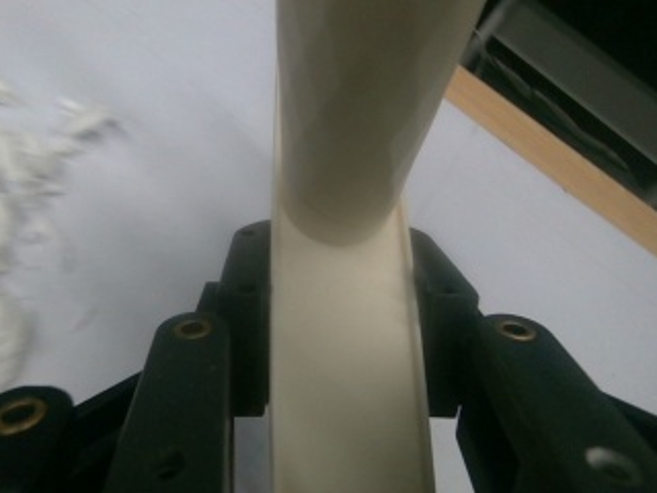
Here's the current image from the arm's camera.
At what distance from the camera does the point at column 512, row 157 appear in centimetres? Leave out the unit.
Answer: 34.2
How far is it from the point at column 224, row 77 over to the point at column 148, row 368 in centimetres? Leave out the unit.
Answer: 24.2
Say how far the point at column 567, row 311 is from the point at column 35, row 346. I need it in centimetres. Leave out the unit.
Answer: 27.9
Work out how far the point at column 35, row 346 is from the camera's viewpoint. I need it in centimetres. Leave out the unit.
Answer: 15.5
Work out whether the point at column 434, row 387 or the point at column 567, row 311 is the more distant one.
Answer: point at column 567, row 311
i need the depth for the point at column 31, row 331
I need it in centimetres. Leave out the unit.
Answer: 15.6
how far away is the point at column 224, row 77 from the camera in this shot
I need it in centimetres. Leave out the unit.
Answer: 26.7
